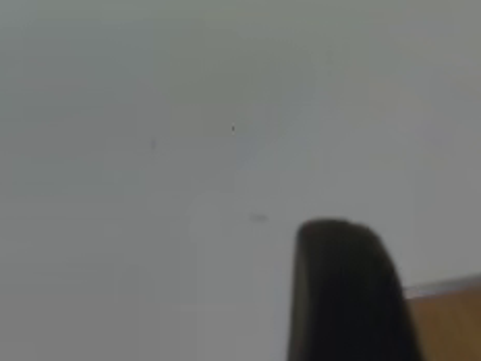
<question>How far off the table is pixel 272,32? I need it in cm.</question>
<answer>0.0 cm</answer>
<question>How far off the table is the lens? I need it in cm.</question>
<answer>47.8 cm</answer>
